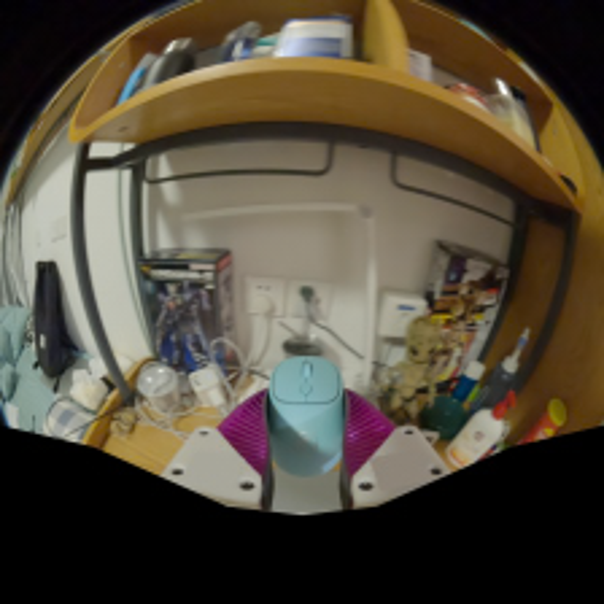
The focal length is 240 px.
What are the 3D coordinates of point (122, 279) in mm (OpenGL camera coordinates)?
(-478, 59, -488)

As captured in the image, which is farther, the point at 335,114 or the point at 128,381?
the point at 128,381

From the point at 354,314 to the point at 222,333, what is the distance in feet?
0.922

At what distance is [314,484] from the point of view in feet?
1.032

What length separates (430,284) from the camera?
1.436 ft

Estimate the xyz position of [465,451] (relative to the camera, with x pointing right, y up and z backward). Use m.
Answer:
(0.312, -0.289, -0.291)

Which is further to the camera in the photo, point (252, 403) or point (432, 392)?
point (432, 392)

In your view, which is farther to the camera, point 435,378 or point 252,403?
point 435,378

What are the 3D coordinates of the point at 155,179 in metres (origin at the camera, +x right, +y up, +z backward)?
(-0.241, 0.199, -0.289)

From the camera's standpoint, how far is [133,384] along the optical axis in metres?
0.441

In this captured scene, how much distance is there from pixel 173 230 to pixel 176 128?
0.856 ft

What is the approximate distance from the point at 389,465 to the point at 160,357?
0.588 meters

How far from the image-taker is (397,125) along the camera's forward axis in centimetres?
20.5

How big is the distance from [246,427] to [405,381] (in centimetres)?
41.0

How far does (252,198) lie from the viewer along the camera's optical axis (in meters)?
0.414

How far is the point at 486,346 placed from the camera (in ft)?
1.461

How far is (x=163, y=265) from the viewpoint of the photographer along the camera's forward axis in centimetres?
39.5

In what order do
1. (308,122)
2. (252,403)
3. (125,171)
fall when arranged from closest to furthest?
(252,403) → (308,122) → (125,171)

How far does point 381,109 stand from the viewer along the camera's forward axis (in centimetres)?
17.3

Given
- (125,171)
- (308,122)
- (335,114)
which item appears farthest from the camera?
(125,171)

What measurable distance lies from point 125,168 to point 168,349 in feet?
1.395

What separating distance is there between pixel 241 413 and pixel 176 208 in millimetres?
469

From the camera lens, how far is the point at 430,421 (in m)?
0.397
